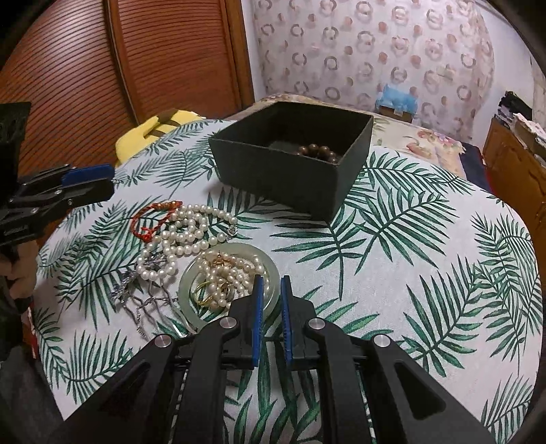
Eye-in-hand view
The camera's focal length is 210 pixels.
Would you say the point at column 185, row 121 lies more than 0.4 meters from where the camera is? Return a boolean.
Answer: True
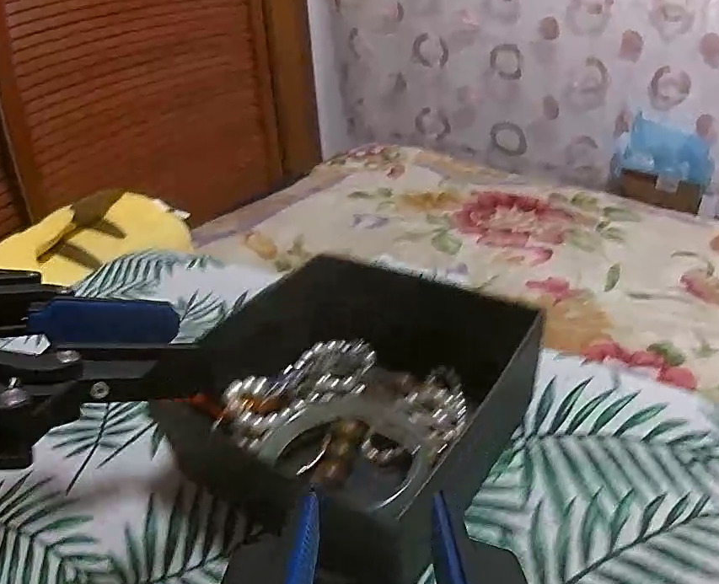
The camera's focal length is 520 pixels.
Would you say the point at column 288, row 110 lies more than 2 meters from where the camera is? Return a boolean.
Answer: False
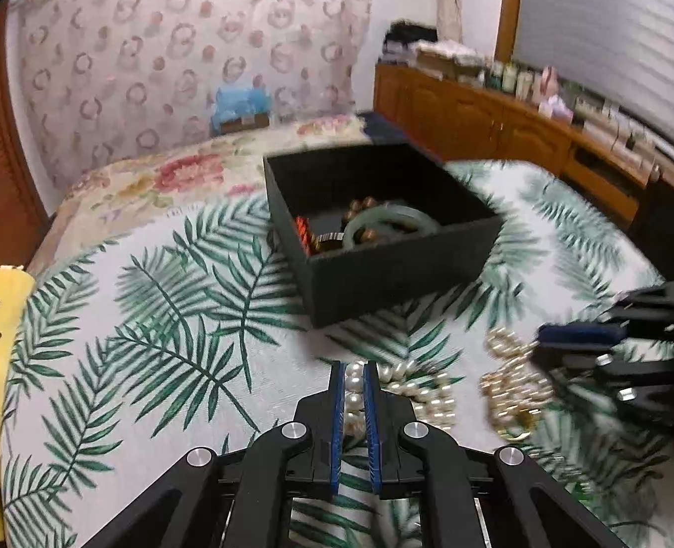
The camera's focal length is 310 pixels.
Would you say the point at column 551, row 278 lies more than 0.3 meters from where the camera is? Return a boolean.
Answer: False
